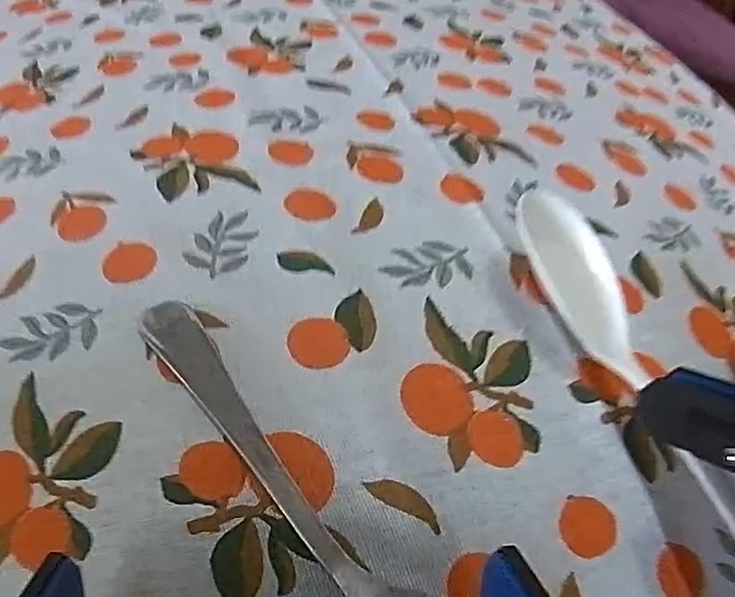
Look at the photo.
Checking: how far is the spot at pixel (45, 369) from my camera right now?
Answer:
18.4 cm
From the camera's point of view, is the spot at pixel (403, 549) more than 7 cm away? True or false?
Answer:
true
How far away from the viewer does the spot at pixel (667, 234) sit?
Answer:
28.3 cm
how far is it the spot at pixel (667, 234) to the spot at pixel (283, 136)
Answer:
19.2 cm
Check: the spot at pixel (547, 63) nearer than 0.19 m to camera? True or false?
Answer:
false
